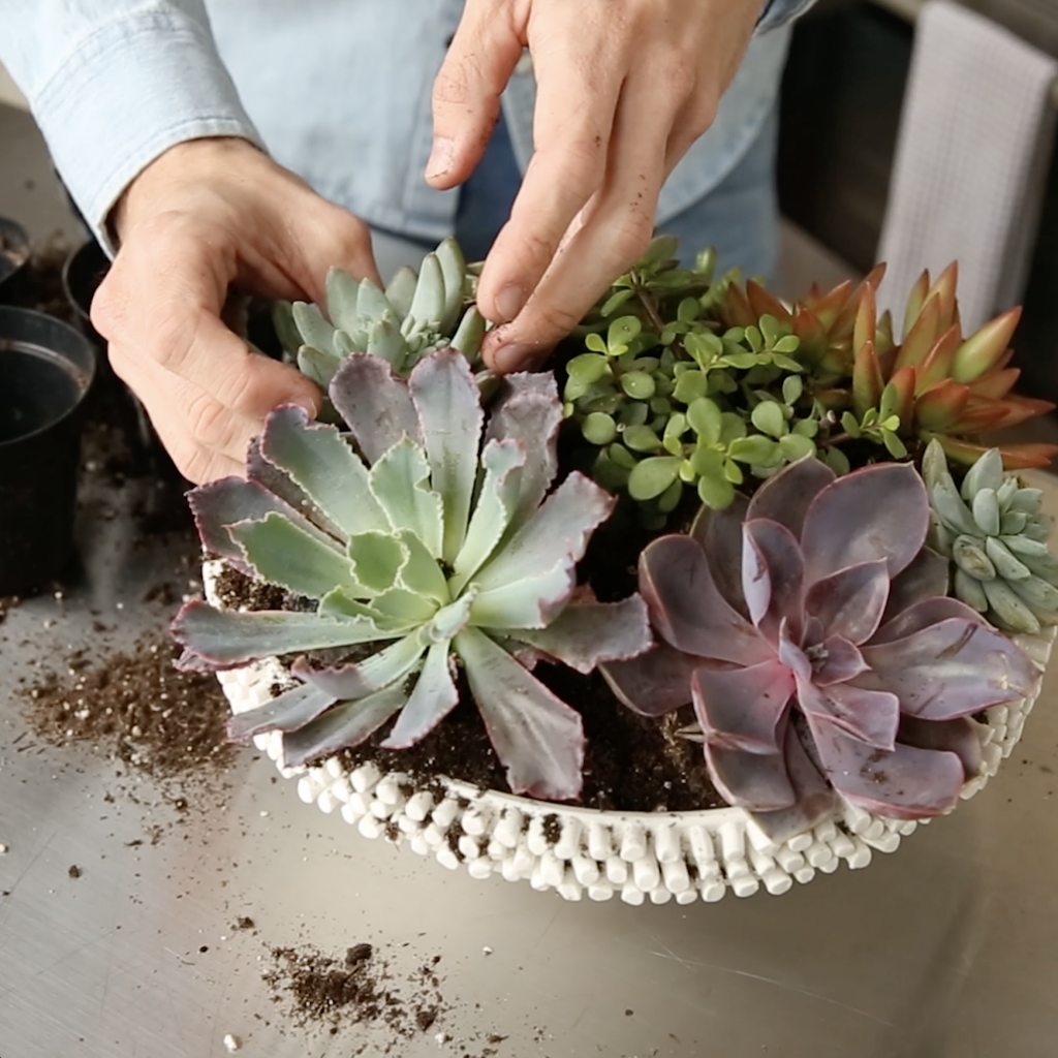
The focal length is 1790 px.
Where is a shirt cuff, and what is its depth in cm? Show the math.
Pixel: (133, 104)
Opposite edges: (59, 170), (212, 39)
Span in the image = √((212 - 59)² + (170 - 39)²) = 201 px
Actual span ≈ 8.3 cm
Depth = focal length × actual span / span in the image = 1790 × 8.3 / 201 = 73.9 cm
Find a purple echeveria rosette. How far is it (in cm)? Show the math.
Pixel: (820, 650)
Opposite edges: (667, 535), (975, 764)
Span in the image = √((975 - 667)² + (764 - 535)²) = 384 px
Actual span ≈ 12.3 cm
Depth = focal length × actual span / span in the image = 1790 × 12.3 / 384 = 57.3 cm
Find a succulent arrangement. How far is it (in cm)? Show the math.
Pixel: (719, 613)
Opposite edges: (199, 518), (1056, 562)
Span in the image = √((1056 - 199)² + (562 - 518)²) = 858 px
Actual span ≈ 28.3 cm
Depth = focal length × actual span / span in the image = 1790 × 28.3 / 858 = 59.0 cm
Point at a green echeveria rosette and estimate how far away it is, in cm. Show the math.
Pixel: (385, 318)
Opposite edges: (279, 340), (468, 298)
Span in the image = √((468 - 279)² + (340 - 298)²) = 194 px
Actual span ≈ 7.0 cm
Depth = focal length × actual span / span in the image = 1790 × 7.0 / 194 = 64.6 cm
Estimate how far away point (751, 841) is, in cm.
58.3
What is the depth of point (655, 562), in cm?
57.6
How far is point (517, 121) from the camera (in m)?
0.936
